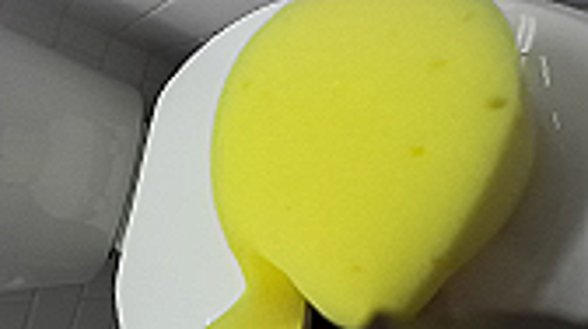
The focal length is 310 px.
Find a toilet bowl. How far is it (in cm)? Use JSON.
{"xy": [71, 110], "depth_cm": 42.6}
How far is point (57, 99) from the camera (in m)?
0.416
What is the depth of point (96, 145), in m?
0.443
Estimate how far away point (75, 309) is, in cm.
63.0
